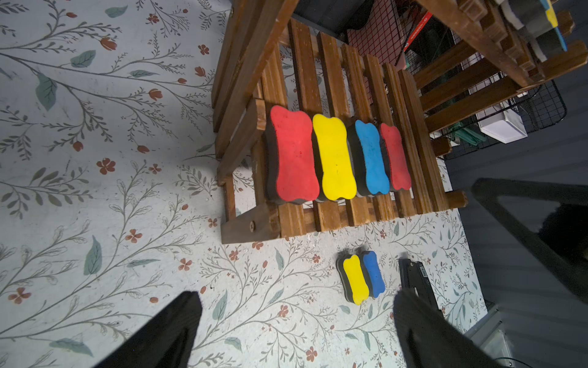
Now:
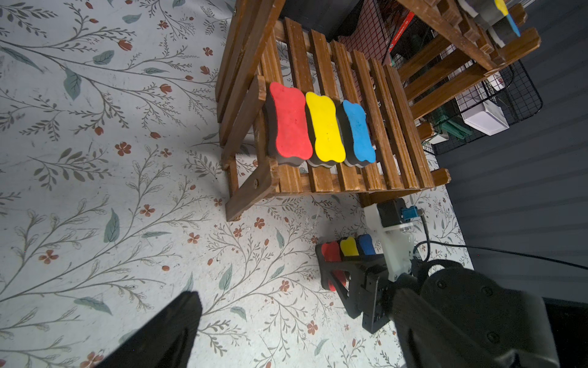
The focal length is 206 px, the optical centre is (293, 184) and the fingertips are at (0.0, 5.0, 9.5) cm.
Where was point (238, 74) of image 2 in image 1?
[235, 87]
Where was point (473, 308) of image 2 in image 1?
out of view
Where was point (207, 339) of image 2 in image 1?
out of view
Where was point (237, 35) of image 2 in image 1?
[234, 41]
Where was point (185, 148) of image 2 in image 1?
[176, 163]
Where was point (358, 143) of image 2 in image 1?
[370, 172]
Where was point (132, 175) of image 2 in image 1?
[117, 196]
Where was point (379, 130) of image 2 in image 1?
[393, 149]
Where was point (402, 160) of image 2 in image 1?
[416, 181]
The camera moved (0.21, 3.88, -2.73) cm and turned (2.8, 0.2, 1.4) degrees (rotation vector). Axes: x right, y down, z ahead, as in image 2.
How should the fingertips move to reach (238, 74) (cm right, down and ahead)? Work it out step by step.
Match in image 1: (235, 87)
Lens distortion: small
Without the rotation = (235, 87) rotated by (-2.8, -0.2, -1.4) degrees = (233, 100)
Parallax in y = 100 - 74 = 26 px
Pixels from centre = 100 - 184 = -84 px
Depth = (focal length · move down - pixels from centre · move ahead) / parallax = (206 · 3.88 - (-84) · (-2.73)) / 26 = (799.28 - 229.32) / 26 = 569.96 / 26 = 21.9 cm
Right of the camera ≈ -5.8 cm
Down from the camera ≈ -10.9 cm
Offset = (right, down, depth) - fingertips = (-5.8, -10.9, 21.9) - (0.0, 5.0, 9.5) = (-5.8, -15.9, 12.4) cm
Would the fingertips close on that exact spot? no
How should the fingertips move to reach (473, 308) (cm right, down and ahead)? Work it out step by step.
Match in image 1: out of view, so can't triangulate
Estimated depth ≈ 13.7 cm
Right of the camera ≈ 12.0 cm
Down from the camera ≈ 7.8 cm
Offset = (right, down, depth) - fingertips = (12.0, 7.8, 13.7) - (0.0, 5.0, 9.5) = (12.0, 2.8, 4.2) cm
Would the fingertips close on that exact spot? no
